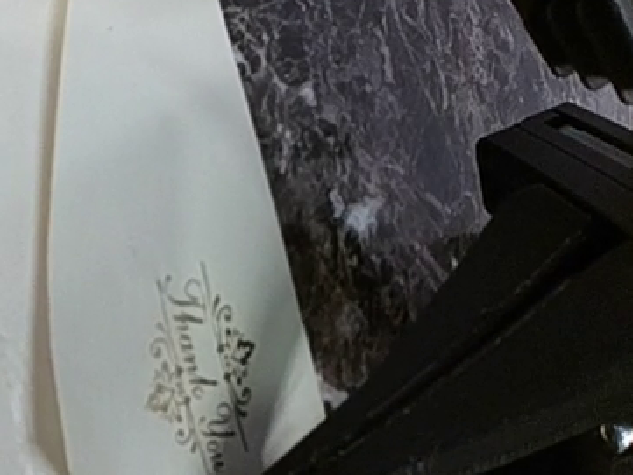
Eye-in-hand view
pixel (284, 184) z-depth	0.12 metres
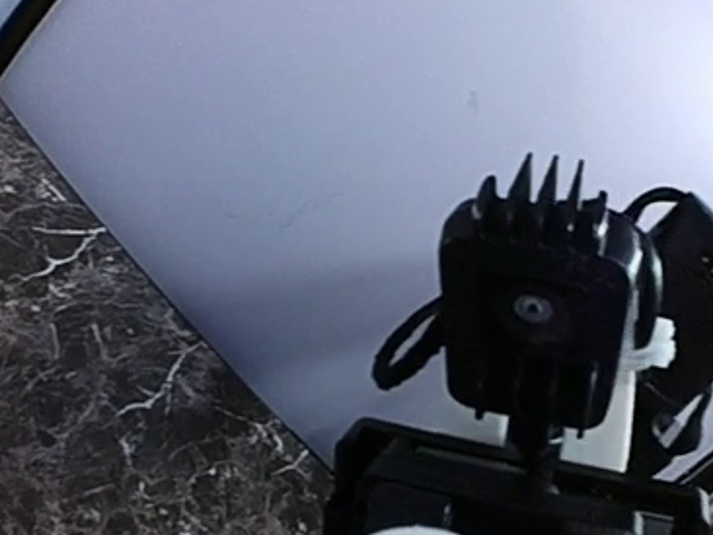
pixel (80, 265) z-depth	0.65 metres
